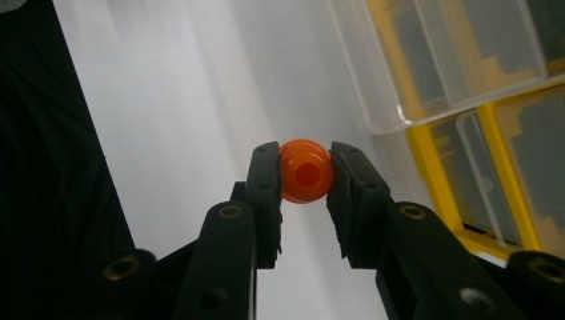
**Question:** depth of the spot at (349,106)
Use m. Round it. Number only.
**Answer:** 0.32

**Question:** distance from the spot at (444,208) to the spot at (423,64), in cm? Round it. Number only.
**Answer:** 15

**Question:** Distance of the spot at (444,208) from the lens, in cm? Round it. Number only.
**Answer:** 30

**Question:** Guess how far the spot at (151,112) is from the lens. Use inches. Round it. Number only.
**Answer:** 12

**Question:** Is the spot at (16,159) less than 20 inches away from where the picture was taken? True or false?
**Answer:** true

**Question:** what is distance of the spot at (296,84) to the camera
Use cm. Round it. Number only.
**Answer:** 32

